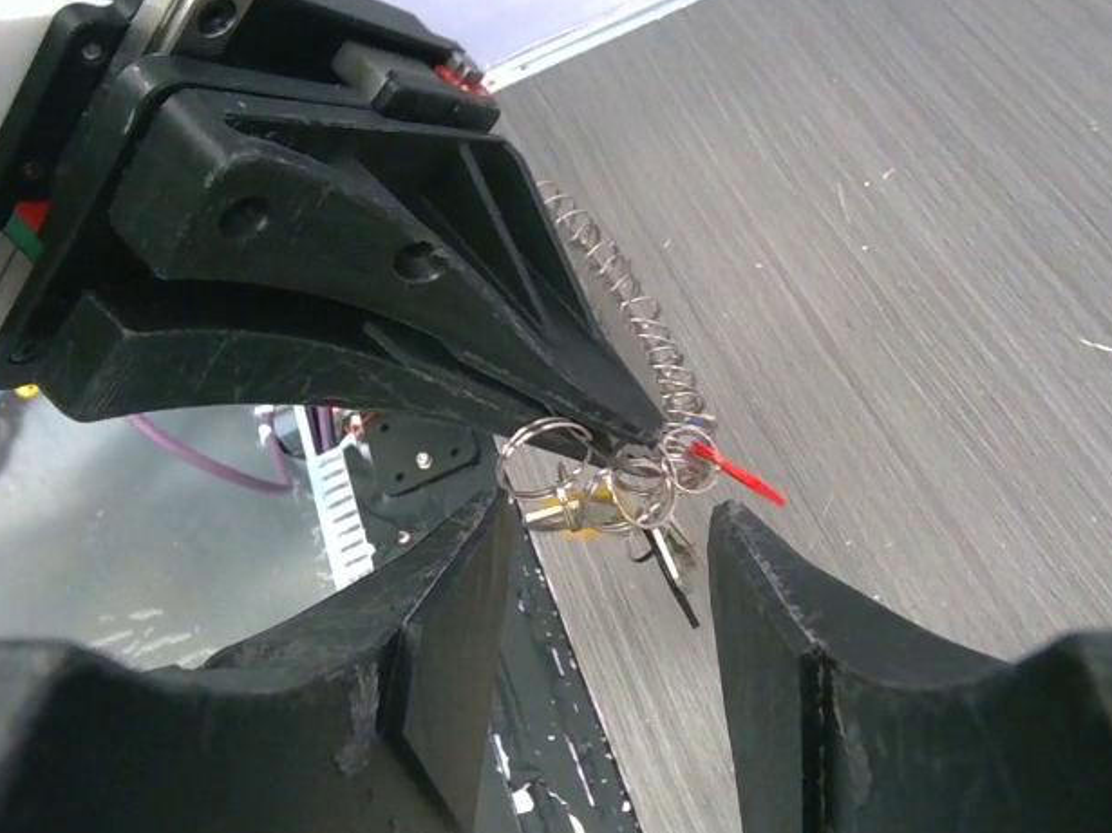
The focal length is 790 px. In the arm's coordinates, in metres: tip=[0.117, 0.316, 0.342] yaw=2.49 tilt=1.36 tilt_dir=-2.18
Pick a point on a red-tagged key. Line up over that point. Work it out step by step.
Red-tagged key: at (697, 447)
Going straight down, the gripper lands at: (712, 719)
Gap right in the image: about 0.015 m
Gap up in the image: about 0.035 m
Image right, in the arm's axes = (cos(yaw), sin(yaw)) = (cos(2.49), sin(2.49)) = (-0.795, 0.606)
Image up, in the arm's axes = (-sin(yaw), cos(yaw)) = (-0.606, -0.795)
Move = gap right * image right + gap up * image up = 0.015 * (-0.795, 0.606) + 0.035 * (-0.606, -0.795) = (-0.033, -0.019) m
Goal = tip + move = (0.117, 0.316) + (-0.033, -0.019) = (0.084, 0.297) m
Length of the move = sqrt((-0.033)^2 + (-0.019)^2) = 0.038 m
Lined up already (within 0.02 m)? 0.038 >= 0.02, so no
